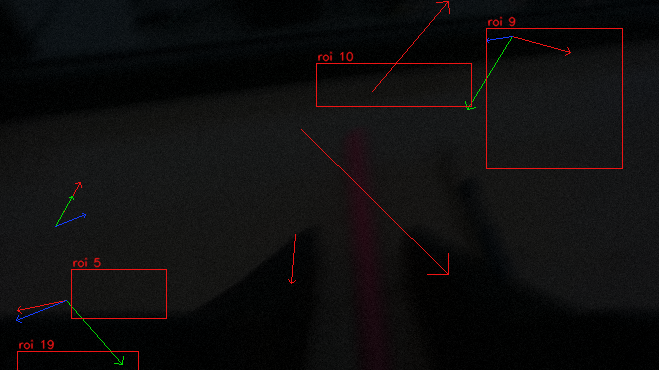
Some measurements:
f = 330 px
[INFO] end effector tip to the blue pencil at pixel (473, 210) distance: 0.045 meters
